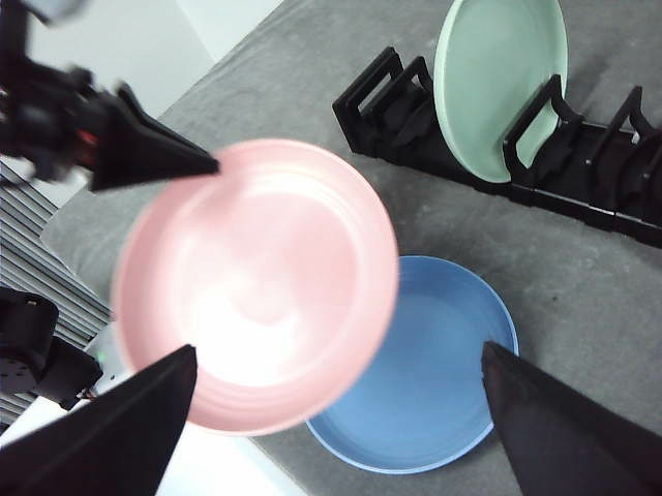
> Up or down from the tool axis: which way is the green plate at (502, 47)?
up
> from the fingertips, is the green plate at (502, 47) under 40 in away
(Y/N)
Y
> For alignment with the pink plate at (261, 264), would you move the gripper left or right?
left
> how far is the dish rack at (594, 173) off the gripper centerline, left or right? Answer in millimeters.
221 mm to the right
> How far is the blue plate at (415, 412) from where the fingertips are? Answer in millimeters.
roughly 295 mm
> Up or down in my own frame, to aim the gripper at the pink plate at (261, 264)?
down
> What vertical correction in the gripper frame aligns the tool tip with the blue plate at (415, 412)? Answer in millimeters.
199 mm down
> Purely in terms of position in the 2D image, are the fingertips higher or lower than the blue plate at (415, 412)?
higher
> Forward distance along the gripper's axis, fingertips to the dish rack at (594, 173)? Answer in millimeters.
roughly 299 mm
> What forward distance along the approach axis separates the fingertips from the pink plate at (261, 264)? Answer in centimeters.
roughly 21.5 cm
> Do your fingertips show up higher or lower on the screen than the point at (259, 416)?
higher
